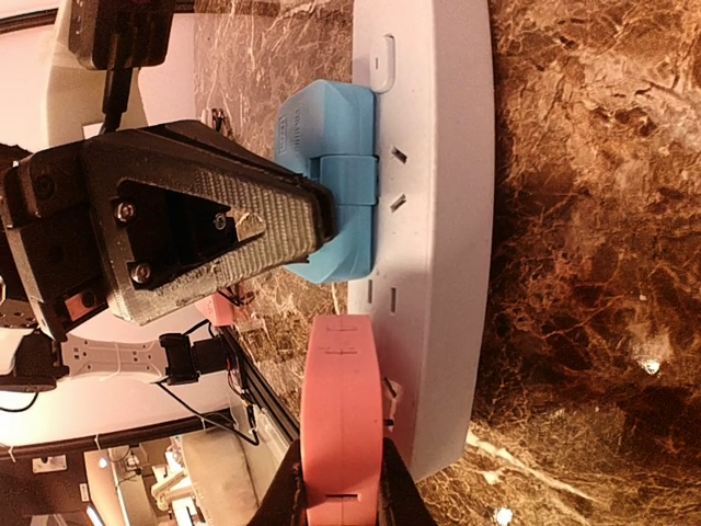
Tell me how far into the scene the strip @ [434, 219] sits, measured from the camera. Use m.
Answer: 0.09m.
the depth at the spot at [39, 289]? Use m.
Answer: 0.09m.
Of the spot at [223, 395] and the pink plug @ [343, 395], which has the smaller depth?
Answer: The pink plug @ [343, 395].
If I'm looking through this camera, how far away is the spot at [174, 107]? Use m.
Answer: 0.72m.
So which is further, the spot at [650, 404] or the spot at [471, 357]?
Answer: The spot at [471, 357].
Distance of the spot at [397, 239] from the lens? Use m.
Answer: 0.10m.
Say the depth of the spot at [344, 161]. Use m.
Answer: 0.11m.
